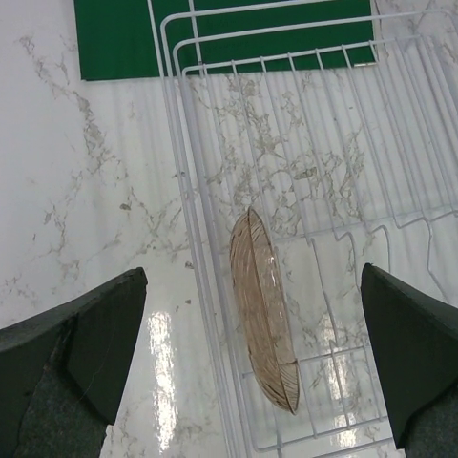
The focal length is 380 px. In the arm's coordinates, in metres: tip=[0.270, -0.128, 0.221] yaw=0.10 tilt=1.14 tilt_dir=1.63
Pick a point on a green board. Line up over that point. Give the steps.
Green board: at (114, 29)
Spot straight below the gripper: (242, 294)
Error right in the image ≈ -0.130 m
Error up in the image ≈ 0.279 m
Image right, in the arm's axes = (cos(yaw), sin(yaw)) = (cos(0.10), sin(0.10)) = (0.995, 0.100)
Image up, in the arm's axes = (-sin(yaw), cos(yaw)) = (-0.100, 0.995)
Move = error right * image right + error up * image up = -0.130 * (0.995, 0.100) + 0.279 * (-0.100, 0.995) = (-0.157, 0.265) m
New position = tip + move = (0.270, -0.128) + (-0.157, 0.265) = (0.113, 0.137) m
Distance to move = sqrt((-0.157)^2 + 0.265^2) = 0.308 m
Lined up before the move (within 0.02 m)? 0.308 >= 0.02, so no
